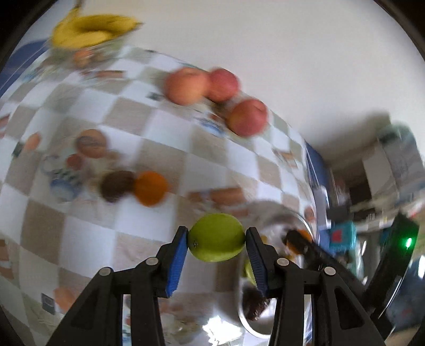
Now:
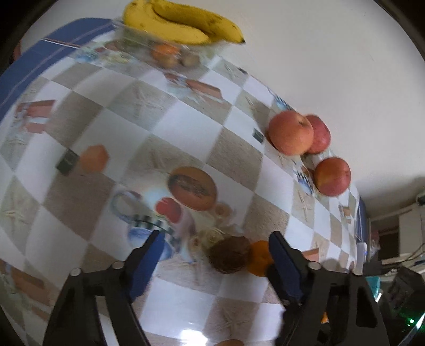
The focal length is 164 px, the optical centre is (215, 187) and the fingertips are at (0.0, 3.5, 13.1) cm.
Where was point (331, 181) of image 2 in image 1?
[243, 121]
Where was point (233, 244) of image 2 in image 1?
[112, 176]
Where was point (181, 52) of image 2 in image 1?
[90, 53]
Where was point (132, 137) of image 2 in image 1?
[55, 121]
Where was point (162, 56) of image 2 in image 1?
[78, 60]
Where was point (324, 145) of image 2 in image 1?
[232, 91]
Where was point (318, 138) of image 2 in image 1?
[219, 84]
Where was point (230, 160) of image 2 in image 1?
[122, 118]
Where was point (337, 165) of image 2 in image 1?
[246, 104]
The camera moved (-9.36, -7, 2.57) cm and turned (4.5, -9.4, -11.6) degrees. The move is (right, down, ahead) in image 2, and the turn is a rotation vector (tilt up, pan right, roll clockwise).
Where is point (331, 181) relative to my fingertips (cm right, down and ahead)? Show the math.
In image 1: (243, 121)
Lens distortion: too large to triangulate
Depth by eye ≈ 23.3 cm
Right of the camera ≈ 20.3 cm
Down from the camera ≈ -0.9 cm
Offset = (right, down, depth) − fingertips = (20.3, -0.9, 23.3) − (0.0, 3.5, 13.1) = (20.3, -4.4, 10.2) cm
Is that point where the fingertips would close? no
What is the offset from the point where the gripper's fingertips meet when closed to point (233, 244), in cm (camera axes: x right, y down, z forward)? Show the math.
In image 1: (112, 176)
Lens distortion: too large to triangulate
Depth by eye ≈ 13.8 cm
Right of the camera ≈ 1.6 cm
Down from the camera ≈ 5.1 cm
Offset = (right, down, depth) − fingertips = (1.6, 5.1, 13.8) − (0.0, 3.5, 13.1) = (1.6, 1.6, 0.7) cm
Is that point where the fingertips would close? maybe
